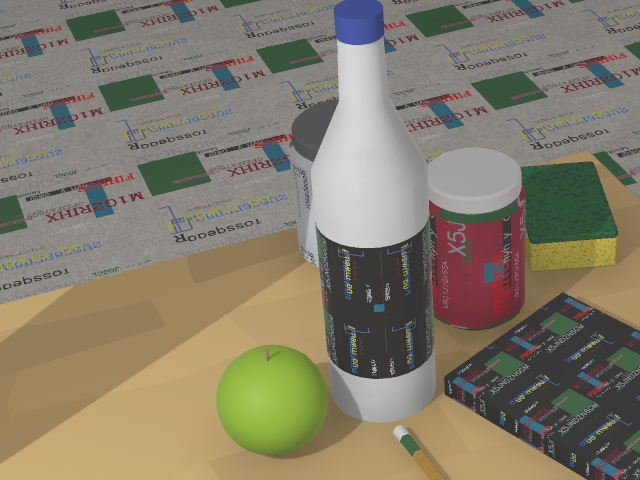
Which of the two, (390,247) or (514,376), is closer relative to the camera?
(390,247)

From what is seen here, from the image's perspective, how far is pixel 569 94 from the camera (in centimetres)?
271.9

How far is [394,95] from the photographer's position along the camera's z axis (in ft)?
9.073

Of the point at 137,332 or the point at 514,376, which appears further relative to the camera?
the point at 137,332

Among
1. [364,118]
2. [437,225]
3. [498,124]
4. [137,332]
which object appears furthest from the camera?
[498,124]

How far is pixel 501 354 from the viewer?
105.2cm

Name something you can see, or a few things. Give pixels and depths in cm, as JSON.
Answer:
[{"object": "jar", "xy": [476, 238], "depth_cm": 104.8}, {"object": "bottle", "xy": [373, 235], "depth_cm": 93.6}]

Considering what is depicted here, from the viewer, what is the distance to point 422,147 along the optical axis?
8.544 feet

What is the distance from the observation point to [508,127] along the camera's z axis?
103.87 inches

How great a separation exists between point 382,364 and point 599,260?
0.245 metres

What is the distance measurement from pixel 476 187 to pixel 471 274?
6.7 centimetres

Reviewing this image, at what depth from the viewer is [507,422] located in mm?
1004

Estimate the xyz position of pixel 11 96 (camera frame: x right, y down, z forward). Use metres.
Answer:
(-0.606, -0.282, 2.877)

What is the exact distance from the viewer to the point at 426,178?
945 millimetres

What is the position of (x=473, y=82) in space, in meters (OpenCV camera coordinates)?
(0.292, -0.299, 2.784)

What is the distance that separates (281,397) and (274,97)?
1.868m

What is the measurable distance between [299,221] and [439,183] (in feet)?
0.522

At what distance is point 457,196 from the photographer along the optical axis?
103.6 centimetres
